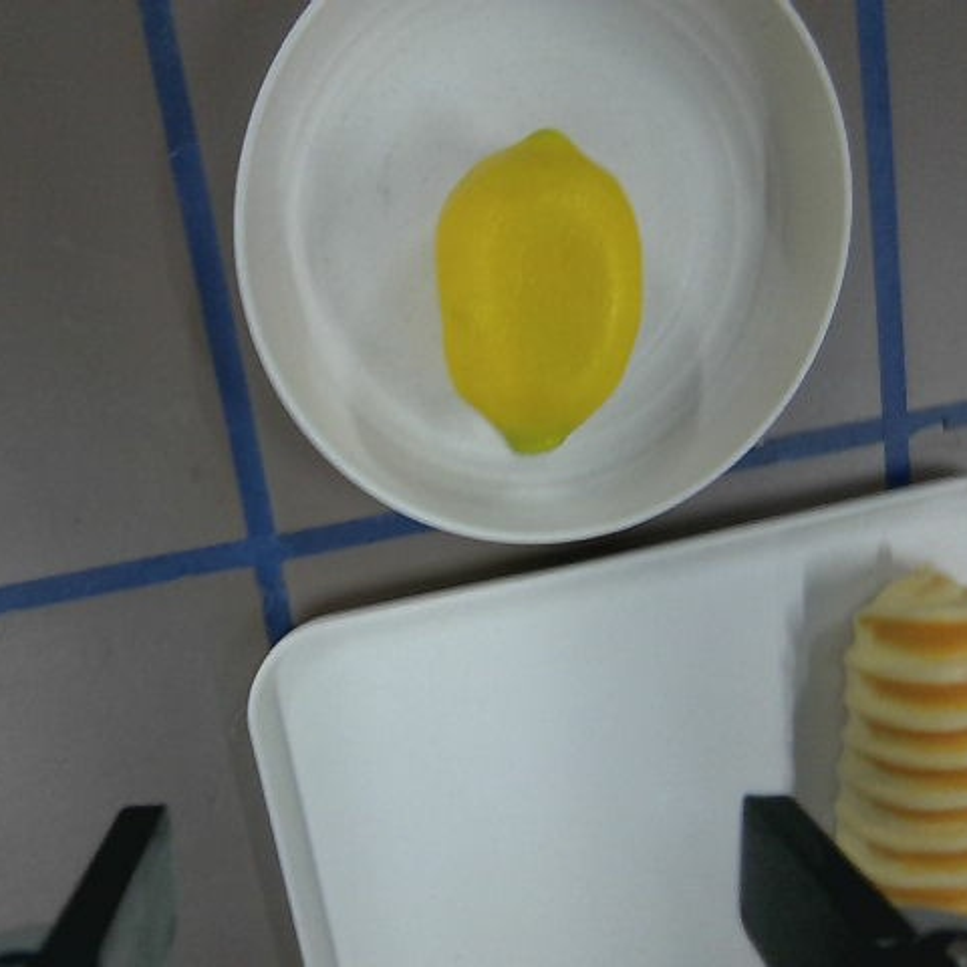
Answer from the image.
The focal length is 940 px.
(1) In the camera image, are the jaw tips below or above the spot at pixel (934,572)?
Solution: below
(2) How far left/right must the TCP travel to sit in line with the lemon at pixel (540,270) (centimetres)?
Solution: 3.0 centimetres right
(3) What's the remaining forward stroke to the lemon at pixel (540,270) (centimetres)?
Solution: 10.1 centimetres
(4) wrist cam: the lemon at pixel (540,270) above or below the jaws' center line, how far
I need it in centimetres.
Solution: 10.5 centimetres up
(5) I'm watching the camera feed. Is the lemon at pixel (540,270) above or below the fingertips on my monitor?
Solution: above
